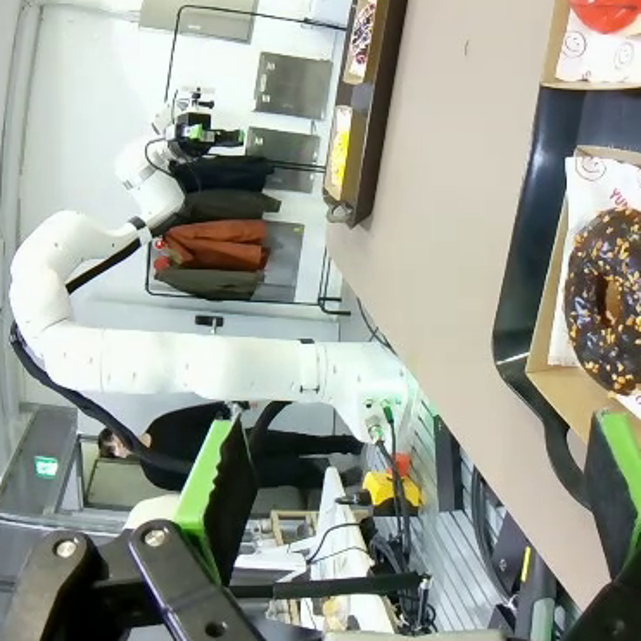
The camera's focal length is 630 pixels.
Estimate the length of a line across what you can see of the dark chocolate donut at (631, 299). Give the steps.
Real size ≈ 9.2 cm
Edges: (616, 392), (625, 208)
Size in the image = √((625 - 616)² + (392 - 208)²) = 184 px
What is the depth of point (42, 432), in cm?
388.5
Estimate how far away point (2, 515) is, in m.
2.845
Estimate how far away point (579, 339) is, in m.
0.321
